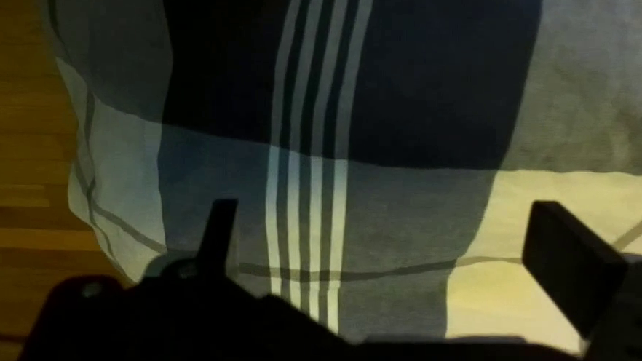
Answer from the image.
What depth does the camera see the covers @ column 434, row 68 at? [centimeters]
It's 20.7 cm away.

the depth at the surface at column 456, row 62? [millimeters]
Depth: 205 mm.

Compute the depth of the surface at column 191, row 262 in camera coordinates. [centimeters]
Maybe 11.7 cm.

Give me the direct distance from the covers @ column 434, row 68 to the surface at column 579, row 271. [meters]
Roughly 0.098 m.

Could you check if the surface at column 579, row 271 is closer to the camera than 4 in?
no

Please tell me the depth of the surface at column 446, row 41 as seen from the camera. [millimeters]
It's about 203 mm away.

